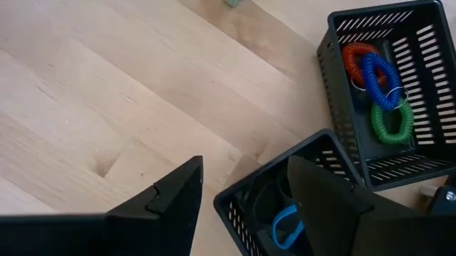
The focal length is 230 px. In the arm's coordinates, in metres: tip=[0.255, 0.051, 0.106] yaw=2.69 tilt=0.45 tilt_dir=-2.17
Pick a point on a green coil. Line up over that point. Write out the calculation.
Green coil: at (400, 138)
Spot straight below the gripper: (228, 156)
Error right in the picture ≈ 0.176 m
Error up in the picture ≈ 0.019 m
Picture right, in the arm's axes = (cos(yaw), sin(yaw)) = (cos(2.69), sin(2.69)) = (-0.900, 0.436)
Picture up, in the arm's axes = (-sin(yaw), cos(yaw)) = (-0.436, -0.900)
Move = error right × picture right + error up × picture up = 0.176 × (-0.900, 0.436) + 0.019 × (-0.436, -0.900) = (-0.167, 0.060) m
Goal = tip + move = (0.255, 0.051) + (-0.167, 0.060) = (0.088, 0.111) m
Distance to move = √((-0.167)² + 0.060²) = 0.177 m
Lined up before the move (within 0.02 m)? 0.177 ≥ 0.02, so no
